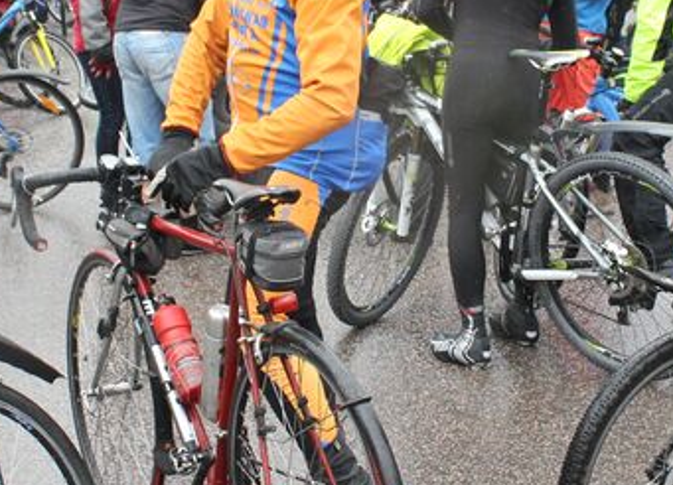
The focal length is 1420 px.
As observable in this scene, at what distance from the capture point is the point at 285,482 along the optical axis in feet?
11.4

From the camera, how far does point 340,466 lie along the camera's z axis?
3348mm

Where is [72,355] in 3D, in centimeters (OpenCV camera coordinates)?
(-80, 34, 439)

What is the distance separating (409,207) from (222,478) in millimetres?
2652

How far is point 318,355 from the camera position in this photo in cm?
325

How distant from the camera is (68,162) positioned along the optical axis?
983 cm

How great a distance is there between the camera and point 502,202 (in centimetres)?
573

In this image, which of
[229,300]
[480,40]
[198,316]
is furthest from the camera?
[198,316]

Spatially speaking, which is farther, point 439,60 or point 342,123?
point 439,60

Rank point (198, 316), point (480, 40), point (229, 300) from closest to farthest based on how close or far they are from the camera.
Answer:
point (229, 300) → point (480, 40) → point (198, 316)

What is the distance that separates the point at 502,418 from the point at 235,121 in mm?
1753

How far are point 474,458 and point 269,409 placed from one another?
1469mm

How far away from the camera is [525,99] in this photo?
5481 millimetres

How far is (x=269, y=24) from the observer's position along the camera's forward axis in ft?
12.3

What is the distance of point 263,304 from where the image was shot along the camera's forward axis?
344 cm

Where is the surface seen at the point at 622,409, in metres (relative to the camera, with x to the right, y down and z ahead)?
(0.67, 0.39, 3.28)

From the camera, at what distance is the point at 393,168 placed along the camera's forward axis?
641 cm

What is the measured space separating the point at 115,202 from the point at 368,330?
8.26 feet

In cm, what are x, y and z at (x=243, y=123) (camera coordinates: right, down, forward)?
(-24, -31, 374)

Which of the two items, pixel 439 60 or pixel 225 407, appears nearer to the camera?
pixel 225 407

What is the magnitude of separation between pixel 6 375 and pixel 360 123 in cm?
240

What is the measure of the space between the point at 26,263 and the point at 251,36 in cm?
390

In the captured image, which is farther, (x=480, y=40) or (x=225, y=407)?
(x=480, y=40)
